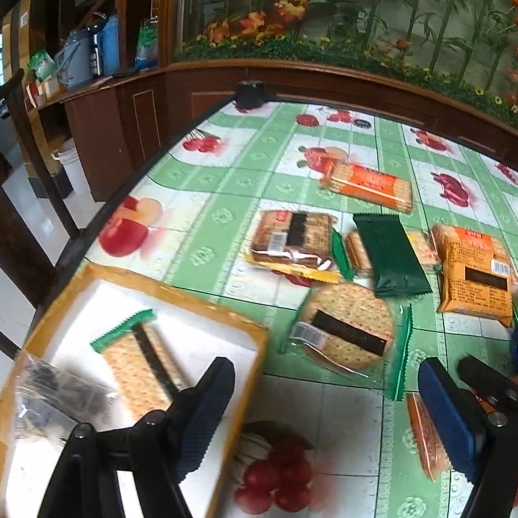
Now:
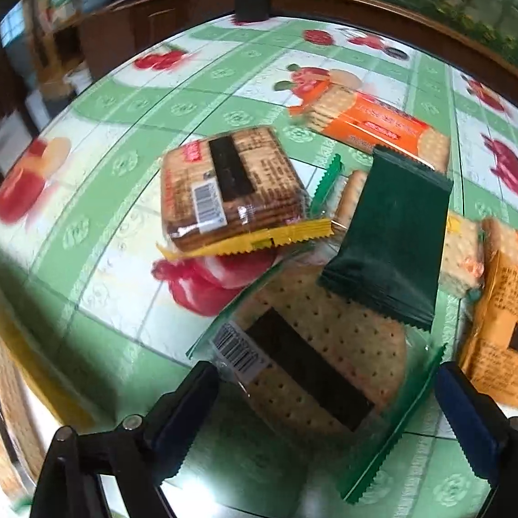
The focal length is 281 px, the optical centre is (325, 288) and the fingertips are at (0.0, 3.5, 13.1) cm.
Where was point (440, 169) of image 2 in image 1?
[409, 202]
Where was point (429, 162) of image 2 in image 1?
[403, 199]
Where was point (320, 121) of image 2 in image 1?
[337, 186]
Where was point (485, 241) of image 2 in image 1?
[432, 237]
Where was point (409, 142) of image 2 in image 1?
[389, 190]
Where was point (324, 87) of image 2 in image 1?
[330, 163]
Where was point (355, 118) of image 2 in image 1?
[357, 181]
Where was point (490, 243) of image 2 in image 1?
[439, 236]
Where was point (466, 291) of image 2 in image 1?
[433, 268]
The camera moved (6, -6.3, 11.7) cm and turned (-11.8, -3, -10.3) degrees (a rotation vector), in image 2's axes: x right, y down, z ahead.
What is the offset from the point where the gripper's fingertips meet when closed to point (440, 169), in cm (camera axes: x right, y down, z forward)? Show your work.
In image 1: (409, 202)
Lens distortion: too large to triangulate
Depth by eye ≈ 16.3 cm
Right of the camera ≈ 7.6 cm
Down from the camera ≈ -7.9 cm
From the fingertips = (right, down, depth) − fingertips = (7.6, -7.9, 16.3) − (0.0, 3.5, 13.1) = (7.6, -11.4, 3.2) cm
Is that point where the fingertips would close? no
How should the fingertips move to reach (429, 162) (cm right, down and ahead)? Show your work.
In image 1: (403, 199)
Lens distortion: too large to triangulate
Depth by eye ≈ 16.2 cm
Right of the camera ≈ 6.9 cm
Down from the camera ≈ -8.2 cm
From the fingertips = (right, down, depth) − fingertips = (6.9, -8.2, 16.2) − (0.0, 3.5, 13.1) = (6.9, -11.7, 3.1) cm
Is that point where the fingertips would close? no
